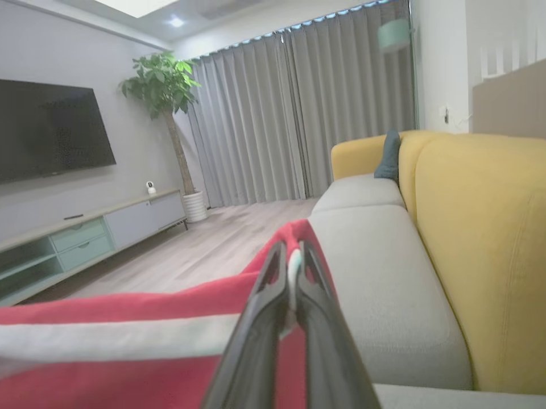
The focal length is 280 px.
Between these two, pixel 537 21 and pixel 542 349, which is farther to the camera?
pixel 537 21

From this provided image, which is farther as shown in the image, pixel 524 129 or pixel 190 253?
pixel 190 253

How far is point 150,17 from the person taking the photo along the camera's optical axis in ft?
10.842

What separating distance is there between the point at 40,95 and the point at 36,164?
1.843ft

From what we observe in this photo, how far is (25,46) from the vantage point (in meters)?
2.327

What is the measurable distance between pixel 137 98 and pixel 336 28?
8.018 ft

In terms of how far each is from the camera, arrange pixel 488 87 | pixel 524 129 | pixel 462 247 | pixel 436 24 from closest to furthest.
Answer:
pixel 462 247 < pixel 524 129 < pixel 488 87 < pixel 436 24

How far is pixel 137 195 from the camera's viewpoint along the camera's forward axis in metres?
3.160

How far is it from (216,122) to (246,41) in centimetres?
110.9

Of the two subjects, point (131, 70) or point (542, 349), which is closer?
point (542, 349)

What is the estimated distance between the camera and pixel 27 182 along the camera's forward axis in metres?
2.216

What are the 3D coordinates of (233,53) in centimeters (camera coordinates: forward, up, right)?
(383.2, 196.6, -50.9)

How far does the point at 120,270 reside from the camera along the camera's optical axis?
2392 millimetres

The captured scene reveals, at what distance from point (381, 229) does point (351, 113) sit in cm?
274.4

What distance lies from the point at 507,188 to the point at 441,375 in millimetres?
388

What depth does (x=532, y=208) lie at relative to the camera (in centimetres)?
39.1

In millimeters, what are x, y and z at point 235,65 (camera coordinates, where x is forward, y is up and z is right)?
(3851, 1830, -490)

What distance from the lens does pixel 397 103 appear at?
10.951ft

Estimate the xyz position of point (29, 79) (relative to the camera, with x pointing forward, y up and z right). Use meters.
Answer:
(2.328, 0.995, -1.932)

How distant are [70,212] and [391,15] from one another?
384.2 cm

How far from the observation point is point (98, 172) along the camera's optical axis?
2.785 metres

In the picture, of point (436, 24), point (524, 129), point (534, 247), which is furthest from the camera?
point (436, 24)

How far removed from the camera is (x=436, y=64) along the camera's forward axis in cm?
214.4
